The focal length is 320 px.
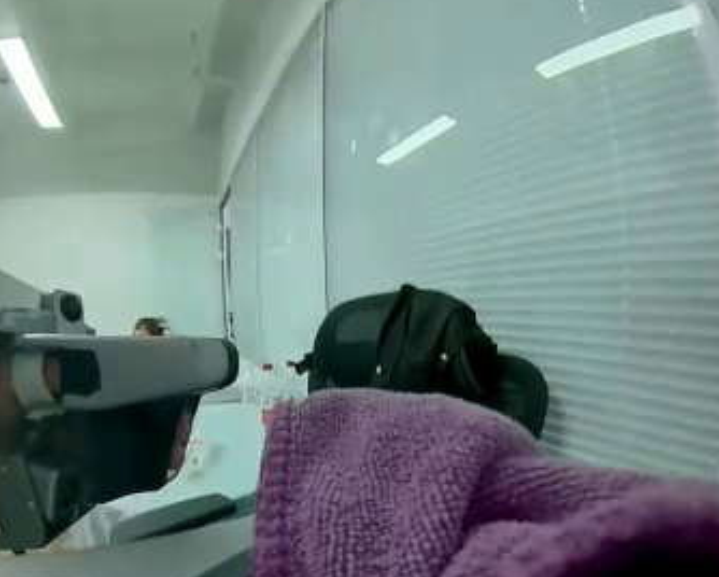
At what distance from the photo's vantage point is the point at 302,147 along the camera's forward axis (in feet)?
4.637

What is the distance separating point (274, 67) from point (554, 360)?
214.3 cm

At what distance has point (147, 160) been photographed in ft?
11.758

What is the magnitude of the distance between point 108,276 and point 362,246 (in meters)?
3.713

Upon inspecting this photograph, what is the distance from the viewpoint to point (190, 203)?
383.6cm

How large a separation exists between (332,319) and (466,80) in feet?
1.912

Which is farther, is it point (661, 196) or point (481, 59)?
point (481, 59)

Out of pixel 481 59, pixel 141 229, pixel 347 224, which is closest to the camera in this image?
pixel 481 59

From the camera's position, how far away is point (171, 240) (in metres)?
3.703

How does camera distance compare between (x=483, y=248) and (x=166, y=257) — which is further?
(x=166, y=257)

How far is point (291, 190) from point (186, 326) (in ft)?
9.680

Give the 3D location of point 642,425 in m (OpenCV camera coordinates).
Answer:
(0.394, 0.179, 0.329)

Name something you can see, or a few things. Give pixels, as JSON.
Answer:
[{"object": "cloth", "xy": [502, 550]}]

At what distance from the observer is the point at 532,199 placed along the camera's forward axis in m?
0.507

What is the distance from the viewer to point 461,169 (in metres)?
0.645

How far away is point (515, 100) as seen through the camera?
0.524m

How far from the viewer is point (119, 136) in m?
3.406

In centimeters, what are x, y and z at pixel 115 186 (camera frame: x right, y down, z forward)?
(-288.4, -128.1, 338.5)
